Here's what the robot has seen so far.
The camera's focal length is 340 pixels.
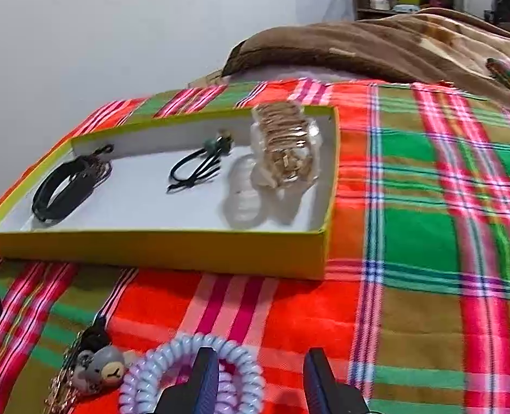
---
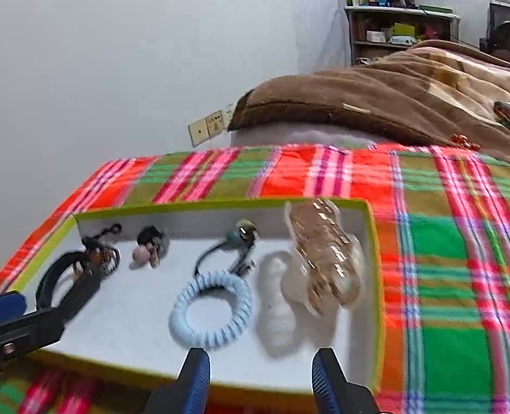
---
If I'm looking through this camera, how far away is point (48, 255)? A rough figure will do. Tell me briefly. Its depth is about 27 centimetres.
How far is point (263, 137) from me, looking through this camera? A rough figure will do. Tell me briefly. 52 centimetres or so.
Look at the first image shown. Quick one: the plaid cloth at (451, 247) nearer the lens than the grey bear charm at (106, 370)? no
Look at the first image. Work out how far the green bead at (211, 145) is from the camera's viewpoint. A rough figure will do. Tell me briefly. That's 27 centimetres.
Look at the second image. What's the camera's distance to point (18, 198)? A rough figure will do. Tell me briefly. It's 75 centimetres away.
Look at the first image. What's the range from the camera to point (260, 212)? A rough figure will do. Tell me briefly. The depth is 21 centimetres.
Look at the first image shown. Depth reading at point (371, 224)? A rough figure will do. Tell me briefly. It's about 19 centimetres away.
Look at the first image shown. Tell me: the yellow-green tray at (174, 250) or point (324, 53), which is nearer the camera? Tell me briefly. That would be the yellow-green tray at (174, 250).
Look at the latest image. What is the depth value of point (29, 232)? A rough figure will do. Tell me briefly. I'd say 79 centimetres.
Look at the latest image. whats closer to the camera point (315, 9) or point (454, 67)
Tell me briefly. Point (454, 67), it seems.
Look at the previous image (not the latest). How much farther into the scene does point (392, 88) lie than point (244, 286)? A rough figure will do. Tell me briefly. Estimated 19 centimetres.
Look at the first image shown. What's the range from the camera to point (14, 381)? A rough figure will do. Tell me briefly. About 14 centimetres from the camera.
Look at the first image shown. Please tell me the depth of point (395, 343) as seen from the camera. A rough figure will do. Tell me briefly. Roughly 13 centimetres from the viewpoint.
